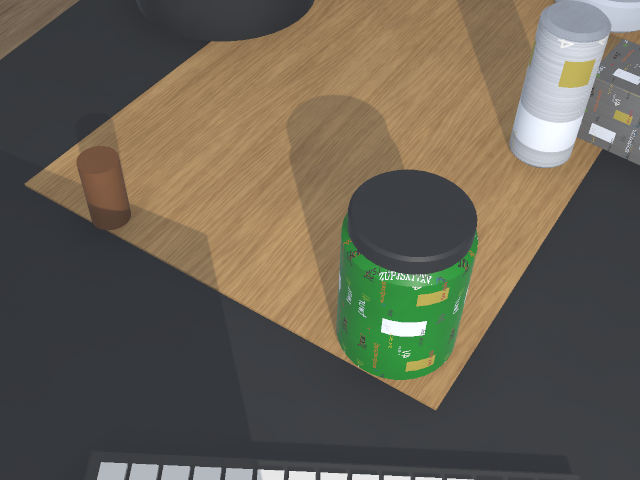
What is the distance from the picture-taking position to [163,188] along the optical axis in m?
0.680

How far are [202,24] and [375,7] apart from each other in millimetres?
188

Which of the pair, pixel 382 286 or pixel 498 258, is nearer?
pixel 382 286

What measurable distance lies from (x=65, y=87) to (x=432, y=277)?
0.454 m

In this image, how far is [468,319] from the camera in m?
0.594

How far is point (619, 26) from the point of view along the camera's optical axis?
837 mm

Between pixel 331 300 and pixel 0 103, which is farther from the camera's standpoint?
pixel 0 103

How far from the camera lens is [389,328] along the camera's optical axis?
0.511 meters

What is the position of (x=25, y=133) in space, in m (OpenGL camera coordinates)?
(-0.260, 0.094, -0.728)

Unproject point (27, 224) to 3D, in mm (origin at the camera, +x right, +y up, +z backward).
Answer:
(-232, 12, -653)

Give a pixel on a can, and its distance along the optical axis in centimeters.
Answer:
(558, 82), 63.6 centimeters

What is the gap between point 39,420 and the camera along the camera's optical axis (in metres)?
0.536

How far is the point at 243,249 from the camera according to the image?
0.636 meters

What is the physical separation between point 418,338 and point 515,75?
376 millimetres

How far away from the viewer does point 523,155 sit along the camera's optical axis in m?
0.700

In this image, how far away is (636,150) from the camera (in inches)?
27.64

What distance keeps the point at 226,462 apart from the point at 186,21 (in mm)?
475

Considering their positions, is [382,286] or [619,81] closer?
[382,286]
